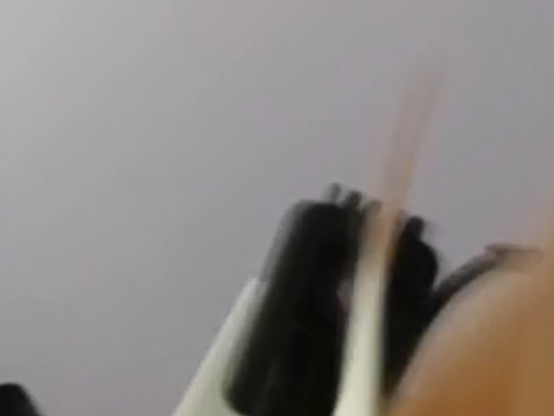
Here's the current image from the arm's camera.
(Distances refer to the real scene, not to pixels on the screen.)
> Q: distance between the spot at pixel (333, 37) and the spot at pixel (82, 39)?
6.4 in.
> Has the spot at pixel (397, 76) got more than 50 in of space between it and the camera? True or false?
False.
> Is distance camera to the spot at pixel (82, 39) smaller than 10 in? True or false?
False.
> Where along the depth axis is the spot at pixel (11, 164), counting from the camera?
27.8 in.
